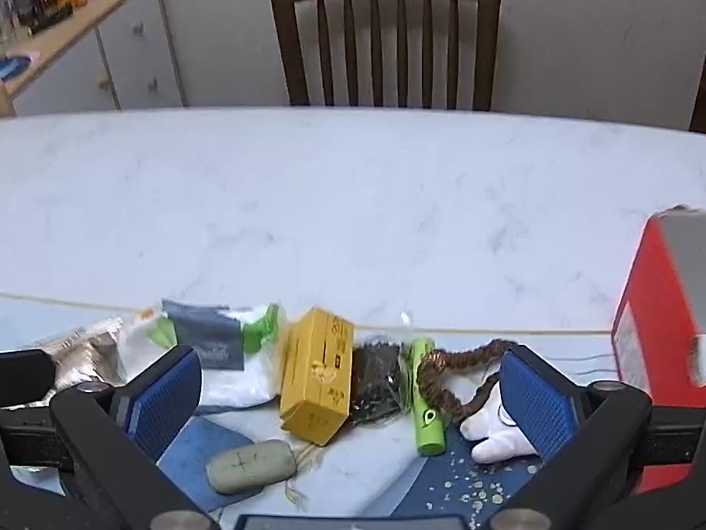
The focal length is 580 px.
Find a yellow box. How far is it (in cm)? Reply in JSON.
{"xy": [311, 400], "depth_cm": 31.5}
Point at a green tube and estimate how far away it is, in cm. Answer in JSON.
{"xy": [427, 425], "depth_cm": 32.1}
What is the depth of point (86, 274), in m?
0.464
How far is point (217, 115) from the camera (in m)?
0.656
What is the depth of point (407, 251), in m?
0.462
